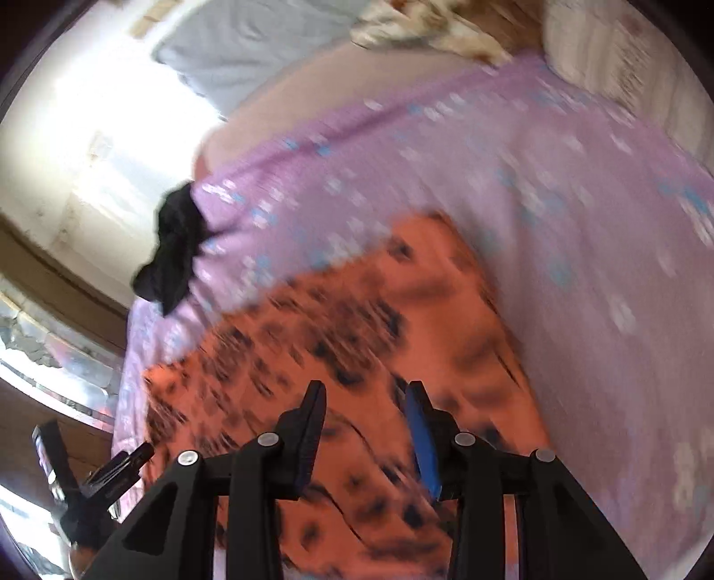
The surface at (342,240) has a depth from the camera of 30.8 centimetres.
Looking at the surface at (281,296) and the surface at (539,205), the camera sits closer to the surface at (539,205).
The distance from the camera to the surface at (375,442) is 15.3 centimetres.
